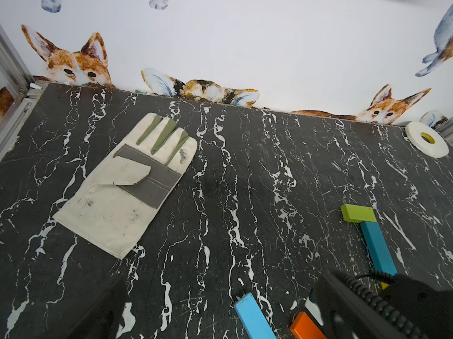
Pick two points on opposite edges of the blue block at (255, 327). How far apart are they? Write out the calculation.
Real span ≈ 2.9 cm
Endpoints: (247, 332), (267, 322)
Span in the image = √((267 − 247)² + (332 − 322)²) = 22 px
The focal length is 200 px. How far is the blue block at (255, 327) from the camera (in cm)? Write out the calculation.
Distance = focal length × real span ÷ span in the image = 200 × 2.9 ÷ 22 = 26.4 cm
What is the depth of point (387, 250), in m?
0.360
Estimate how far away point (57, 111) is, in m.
0.394
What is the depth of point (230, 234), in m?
0.333
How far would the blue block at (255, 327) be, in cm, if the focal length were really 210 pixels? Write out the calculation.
Distance = focal length × real span ÷ span in the image = 210 × 2.9 ÷ 22 = 27.7 cm
